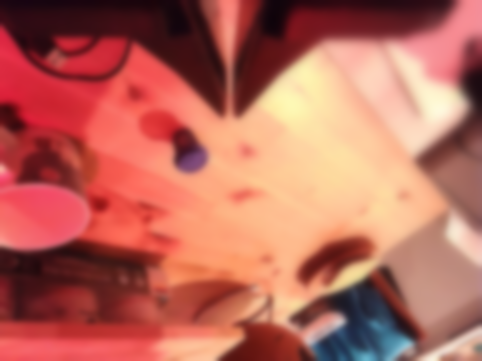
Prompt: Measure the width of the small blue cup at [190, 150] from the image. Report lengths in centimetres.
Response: The estimated width of the small blue cup at [190, 150] is 3cm.

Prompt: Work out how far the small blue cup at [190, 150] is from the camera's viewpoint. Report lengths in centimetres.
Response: The distance between the lens and the small blue cup at [190, 150] is 35cm.

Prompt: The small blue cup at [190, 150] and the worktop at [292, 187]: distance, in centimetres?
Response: The segment joining the small blue cup at [190, 150] and the worktop at [292, 187] has a length of 23cm.

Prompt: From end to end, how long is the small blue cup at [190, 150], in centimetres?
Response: Taking its longest dimension, the small blue cup at [190, 150] measures about 5cm.

